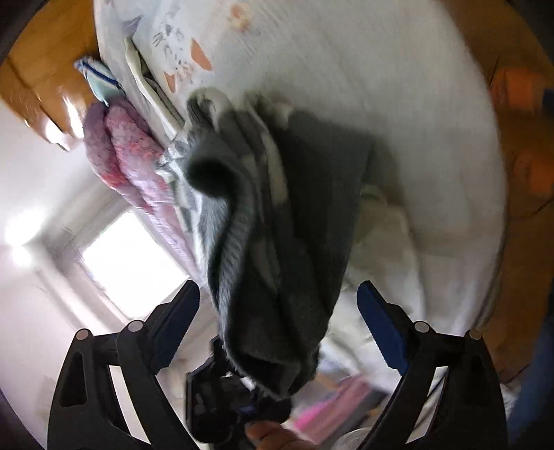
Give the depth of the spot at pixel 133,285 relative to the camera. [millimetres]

It's about 2688 mm away.

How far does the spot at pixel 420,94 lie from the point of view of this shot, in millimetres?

Roughly 67 mm.

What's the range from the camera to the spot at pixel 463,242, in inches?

I'd estimate 3.8 in.

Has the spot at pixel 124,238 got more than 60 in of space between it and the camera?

Yep

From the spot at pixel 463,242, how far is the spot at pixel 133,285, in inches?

I get 145.4 in.

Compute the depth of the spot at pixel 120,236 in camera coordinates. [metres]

2.592 m, roughly.

